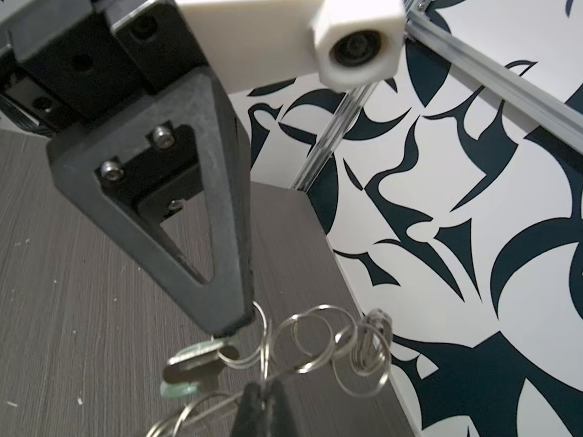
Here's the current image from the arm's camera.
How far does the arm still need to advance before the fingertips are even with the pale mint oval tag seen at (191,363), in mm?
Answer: 12 millimeters
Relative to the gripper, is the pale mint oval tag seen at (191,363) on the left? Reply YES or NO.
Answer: YES
